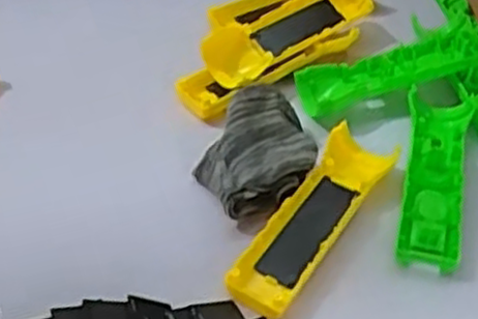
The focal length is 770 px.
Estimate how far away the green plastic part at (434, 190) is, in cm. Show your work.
Edges: (416, 86), (399, 263)
Physical size ≈ 13.1 cm
Size in pixels = sqrt((416 - 399)^2 + (263 - 86)^2) = 178 px
Depth = focal length * physical size / size in pixels = 770 * 13.1 / 178 = 56.7 cm
